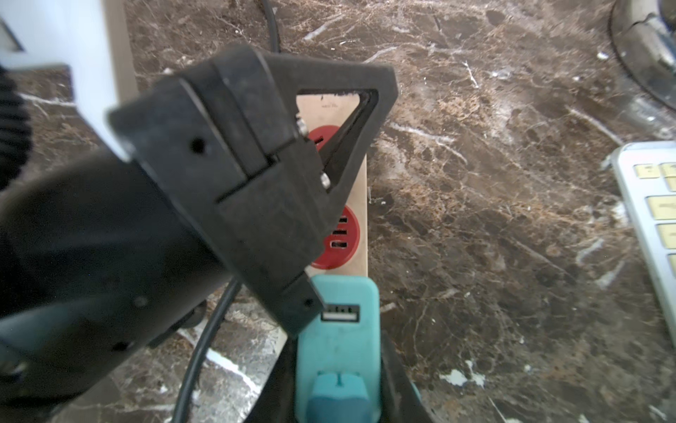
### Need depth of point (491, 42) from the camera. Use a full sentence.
The distance from the camera to point (491, 42) is 19.5 centimeters.

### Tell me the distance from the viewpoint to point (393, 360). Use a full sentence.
The z-distance from the camera to point (393, 360) is 7.6 centimeters.

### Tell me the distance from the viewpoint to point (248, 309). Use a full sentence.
The distance between the lens and point (248, 309) is 14.9 centimeters.

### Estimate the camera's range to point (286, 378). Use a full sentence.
The image puts point (286, 378) at a depth of 7.1 centimeters.

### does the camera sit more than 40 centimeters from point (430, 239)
nope

